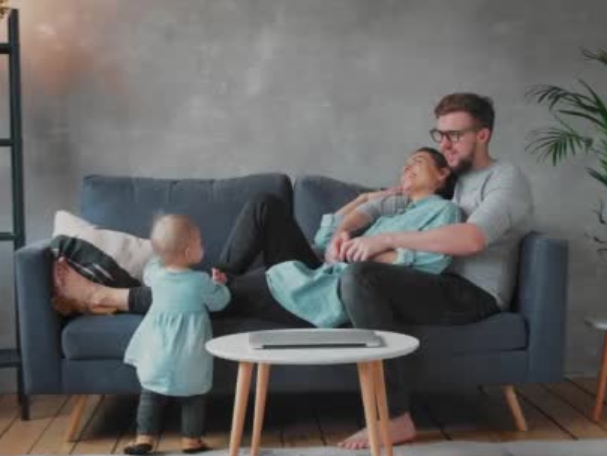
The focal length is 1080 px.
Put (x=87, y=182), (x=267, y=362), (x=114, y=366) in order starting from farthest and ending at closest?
1. (x=87, y=182)
2. (x=114, y=366)
3. (x=267, y=362)

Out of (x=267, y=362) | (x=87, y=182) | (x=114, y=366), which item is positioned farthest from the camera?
(x=87, y=182)

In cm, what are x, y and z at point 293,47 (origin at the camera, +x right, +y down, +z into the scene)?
(-4, -72, 429)

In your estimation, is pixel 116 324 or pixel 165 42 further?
pixel 165 42

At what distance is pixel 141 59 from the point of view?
4247 millimetres

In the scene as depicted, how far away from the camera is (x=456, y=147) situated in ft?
11.9

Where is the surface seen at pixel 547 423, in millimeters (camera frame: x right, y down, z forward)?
(811, 649, 3564)

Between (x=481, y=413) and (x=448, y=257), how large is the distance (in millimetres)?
645

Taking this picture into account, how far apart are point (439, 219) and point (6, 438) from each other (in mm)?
1544

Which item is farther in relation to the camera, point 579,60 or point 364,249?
point 579,60

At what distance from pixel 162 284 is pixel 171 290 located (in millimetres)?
35

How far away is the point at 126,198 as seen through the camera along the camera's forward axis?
12.9ft

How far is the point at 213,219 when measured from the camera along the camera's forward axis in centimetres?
388

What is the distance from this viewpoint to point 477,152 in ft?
11.9

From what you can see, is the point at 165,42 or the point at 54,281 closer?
the point at 54,281

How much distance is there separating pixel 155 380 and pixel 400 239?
2.87ft

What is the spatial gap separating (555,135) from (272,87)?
1151mm

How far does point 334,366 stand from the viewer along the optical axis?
3.35 meters

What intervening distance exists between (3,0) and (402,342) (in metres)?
2.08

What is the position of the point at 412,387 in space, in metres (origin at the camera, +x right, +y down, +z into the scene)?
(0.34, 0.50, 3.38)

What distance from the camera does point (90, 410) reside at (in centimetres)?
386

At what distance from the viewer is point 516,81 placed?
171 inches

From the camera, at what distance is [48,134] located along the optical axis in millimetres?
4217
